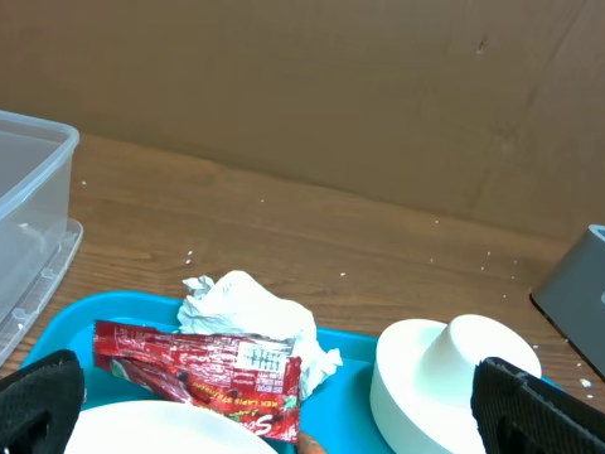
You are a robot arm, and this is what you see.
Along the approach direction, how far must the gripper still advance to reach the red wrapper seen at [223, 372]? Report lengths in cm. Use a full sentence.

The remaining forward travel before the fingers are even with the red wrapper seen at [223, 372] is 12.0 centimeters.

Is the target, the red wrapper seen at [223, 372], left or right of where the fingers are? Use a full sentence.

Compared with the jaws, the red wrapper seen at [223, 372] is off to the left.

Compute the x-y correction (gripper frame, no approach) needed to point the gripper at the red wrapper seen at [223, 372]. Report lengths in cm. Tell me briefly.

The gripper should go 3.5 centimeters left and 12.3 centimeters down.

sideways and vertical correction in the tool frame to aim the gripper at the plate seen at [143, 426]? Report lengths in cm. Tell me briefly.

The gripper should go 7.6 centimeters left and 12.8 centimeters down.

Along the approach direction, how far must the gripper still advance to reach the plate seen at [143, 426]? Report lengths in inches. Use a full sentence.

Depth-wise, along the approach, the plate seen at [143, 426] lies in front of the fingers by 3.3 inches.

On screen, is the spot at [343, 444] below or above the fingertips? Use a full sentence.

The spot at [343, 444] appears below the fingertips in the image.

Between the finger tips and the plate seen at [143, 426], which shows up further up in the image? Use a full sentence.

In the image, the finger tips appear further up.

